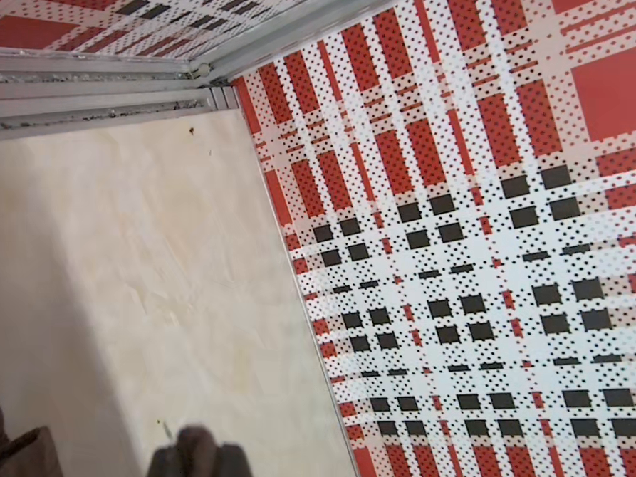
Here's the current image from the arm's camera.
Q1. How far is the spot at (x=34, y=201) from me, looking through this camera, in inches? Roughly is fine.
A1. 9 in

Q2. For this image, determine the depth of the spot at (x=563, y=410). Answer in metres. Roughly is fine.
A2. 0.61 m

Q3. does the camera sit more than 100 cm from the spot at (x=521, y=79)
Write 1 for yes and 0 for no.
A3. 0

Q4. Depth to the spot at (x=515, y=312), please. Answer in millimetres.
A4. 590 mm

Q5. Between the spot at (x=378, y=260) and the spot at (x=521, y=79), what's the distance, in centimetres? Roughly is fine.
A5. 23 cm

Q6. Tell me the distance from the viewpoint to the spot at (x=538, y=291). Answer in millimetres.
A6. 577 mm

